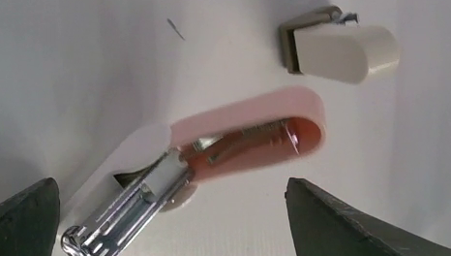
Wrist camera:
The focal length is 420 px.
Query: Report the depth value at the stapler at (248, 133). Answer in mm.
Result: 146 millimeters
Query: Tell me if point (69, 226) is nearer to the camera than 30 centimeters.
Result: yes
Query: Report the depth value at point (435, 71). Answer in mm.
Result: 425 millimeters
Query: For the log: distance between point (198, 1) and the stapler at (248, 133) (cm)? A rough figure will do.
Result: 8 centimeters
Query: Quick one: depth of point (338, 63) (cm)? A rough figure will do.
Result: 20 centimeters
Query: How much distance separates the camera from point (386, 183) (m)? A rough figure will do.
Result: 0.36 meters
